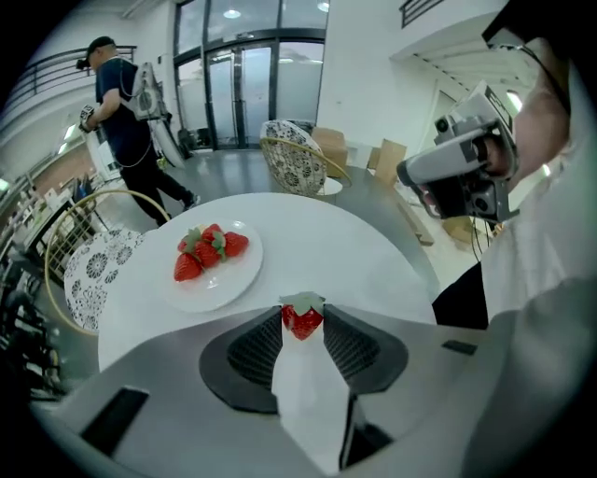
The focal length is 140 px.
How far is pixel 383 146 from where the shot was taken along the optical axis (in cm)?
244.2

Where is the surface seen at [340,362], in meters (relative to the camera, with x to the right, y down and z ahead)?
(0.026, 0.082, 0.072)

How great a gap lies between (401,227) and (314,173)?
4.846 feet

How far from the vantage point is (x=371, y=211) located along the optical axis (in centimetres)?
162.1

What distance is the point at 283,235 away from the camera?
0.222 m

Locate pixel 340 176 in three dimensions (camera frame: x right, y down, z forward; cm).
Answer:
(64.3, -100.2, 216.7)

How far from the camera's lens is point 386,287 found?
6.69 inches

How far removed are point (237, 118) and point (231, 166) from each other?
138.0cm

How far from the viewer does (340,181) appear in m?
2.100

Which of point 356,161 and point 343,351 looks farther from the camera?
point 356,161

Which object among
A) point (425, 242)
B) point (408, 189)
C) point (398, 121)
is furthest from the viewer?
point (408, 189)

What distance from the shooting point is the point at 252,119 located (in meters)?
2.530

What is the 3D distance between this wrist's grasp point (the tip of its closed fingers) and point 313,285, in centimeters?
5.8

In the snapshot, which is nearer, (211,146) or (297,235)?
(297,235)

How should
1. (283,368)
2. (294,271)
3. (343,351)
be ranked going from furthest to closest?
(294,271)
(283,368)
(343,351)

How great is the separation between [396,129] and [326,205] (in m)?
3.534

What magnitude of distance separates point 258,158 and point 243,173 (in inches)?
31.75

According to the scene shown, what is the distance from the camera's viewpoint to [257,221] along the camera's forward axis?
0.785ft

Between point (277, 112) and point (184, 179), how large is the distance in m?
2.350

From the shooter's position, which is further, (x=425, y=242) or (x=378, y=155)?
(x=378, y=155)

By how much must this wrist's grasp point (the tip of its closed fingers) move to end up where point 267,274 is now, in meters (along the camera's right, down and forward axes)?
(-0.050, -0.007, 0.061)

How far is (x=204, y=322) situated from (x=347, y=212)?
296 millimetres

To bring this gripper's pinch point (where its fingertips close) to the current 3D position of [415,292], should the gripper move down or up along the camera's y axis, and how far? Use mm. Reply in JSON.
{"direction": "down", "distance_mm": 26}

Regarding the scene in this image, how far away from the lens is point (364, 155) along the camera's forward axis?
2.617 m

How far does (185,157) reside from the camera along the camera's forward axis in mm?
2598

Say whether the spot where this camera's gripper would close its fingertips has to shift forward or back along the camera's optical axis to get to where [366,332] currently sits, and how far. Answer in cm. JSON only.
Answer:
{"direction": "back", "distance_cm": 5.4}

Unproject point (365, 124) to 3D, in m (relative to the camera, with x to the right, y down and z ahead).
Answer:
(1.299, -2.289, 2.248)
